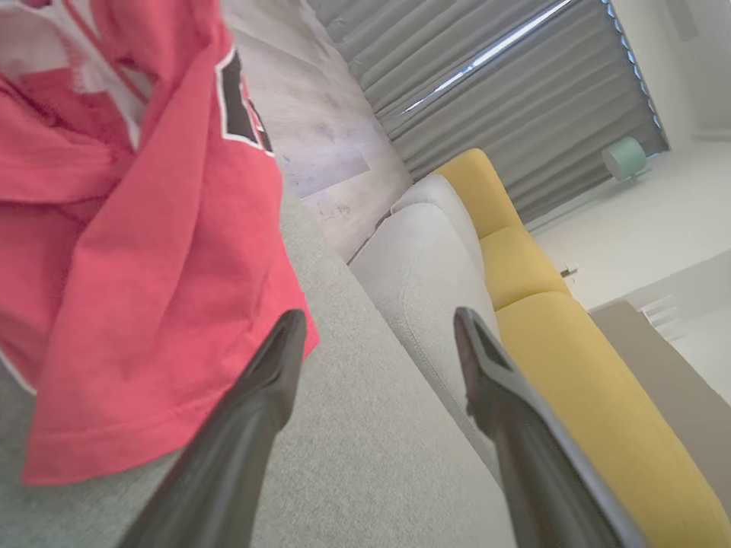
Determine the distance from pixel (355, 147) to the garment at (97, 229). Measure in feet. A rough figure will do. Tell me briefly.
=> Just about 7 feet.
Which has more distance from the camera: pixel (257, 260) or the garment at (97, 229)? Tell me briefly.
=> Pixel (257, 260).
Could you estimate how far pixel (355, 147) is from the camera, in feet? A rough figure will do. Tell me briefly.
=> Estimated at 7 feet.
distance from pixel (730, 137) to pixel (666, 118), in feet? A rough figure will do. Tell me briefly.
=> The distance is about 2 feet.
